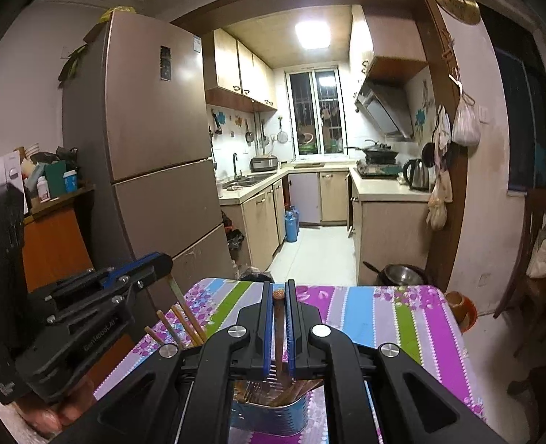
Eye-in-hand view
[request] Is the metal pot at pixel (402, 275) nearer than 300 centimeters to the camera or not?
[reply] yes
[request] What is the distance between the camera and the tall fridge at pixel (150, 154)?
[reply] 72.0 centimeters
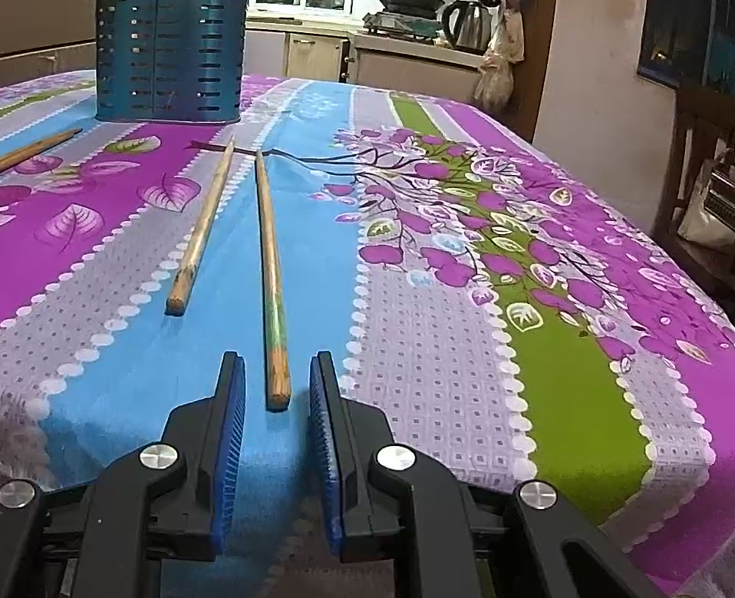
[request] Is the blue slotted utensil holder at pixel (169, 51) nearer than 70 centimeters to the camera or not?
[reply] yes
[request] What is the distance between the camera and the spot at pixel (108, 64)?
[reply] 35.1 centimeters
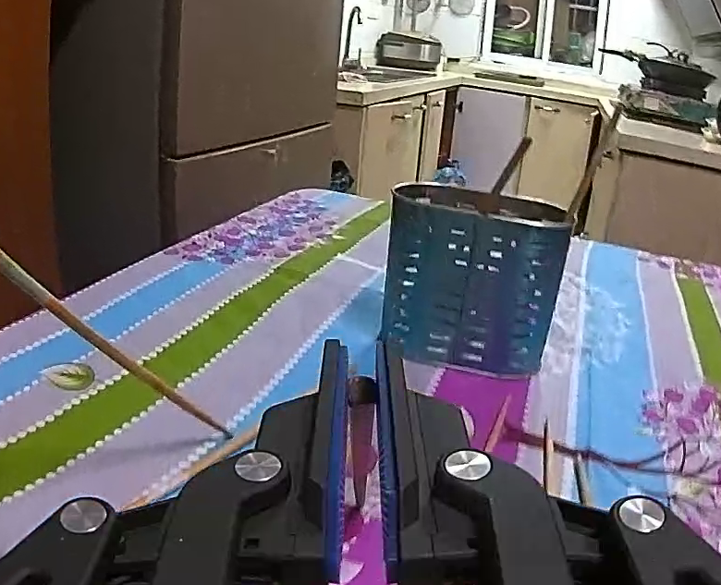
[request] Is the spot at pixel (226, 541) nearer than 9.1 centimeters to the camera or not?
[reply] yes
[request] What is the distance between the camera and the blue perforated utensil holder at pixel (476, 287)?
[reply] 45.9 centimeters
